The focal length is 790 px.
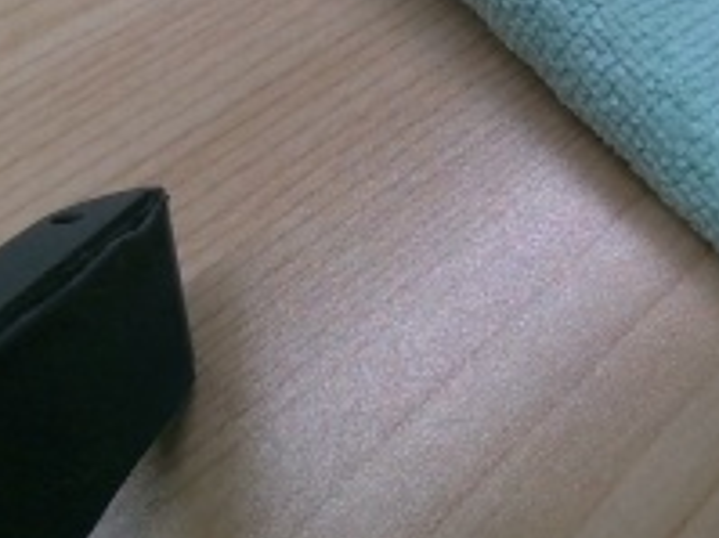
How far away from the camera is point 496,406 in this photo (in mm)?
94

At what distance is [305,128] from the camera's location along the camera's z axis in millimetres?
112

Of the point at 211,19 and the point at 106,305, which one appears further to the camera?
the point at 211,19

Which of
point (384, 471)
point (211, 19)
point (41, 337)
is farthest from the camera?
point (211, 19)

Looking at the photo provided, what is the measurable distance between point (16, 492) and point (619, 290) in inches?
2.64

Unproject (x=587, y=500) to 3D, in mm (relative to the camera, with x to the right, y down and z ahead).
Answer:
(26, 27, 89)

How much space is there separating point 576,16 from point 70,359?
0.208 feet

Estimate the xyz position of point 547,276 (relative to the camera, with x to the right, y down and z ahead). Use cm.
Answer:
(2.4, 0.1, 9.9)

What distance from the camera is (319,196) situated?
0.108 metres

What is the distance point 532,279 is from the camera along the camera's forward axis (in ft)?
0.325

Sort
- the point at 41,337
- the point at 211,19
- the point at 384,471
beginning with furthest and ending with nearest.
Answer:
the point at 211,19
the point at 384,471
the point at 41,337

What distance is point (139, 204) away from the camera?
0.276 feet

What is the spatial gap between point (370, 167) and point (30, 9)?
0.192 ft

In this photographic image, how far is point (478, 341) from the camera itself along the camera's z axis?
0.098 m

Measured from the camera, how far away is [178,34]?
121mm

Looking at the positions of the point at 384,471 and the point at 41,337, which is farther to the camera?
the point at 384,471

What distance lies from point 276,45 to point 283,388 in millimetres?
51

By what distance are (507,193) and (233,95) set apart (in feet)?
0.137

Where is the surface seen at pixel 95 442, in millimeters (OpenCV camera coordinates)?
(-23, 15, 77)

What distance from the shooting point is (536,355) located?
0.313ft

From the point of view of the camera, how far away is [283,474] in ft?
0.315

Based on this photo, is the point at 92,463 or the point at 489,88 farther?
the point at 489,88

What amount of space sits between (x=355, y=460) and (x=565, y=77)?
52 mm
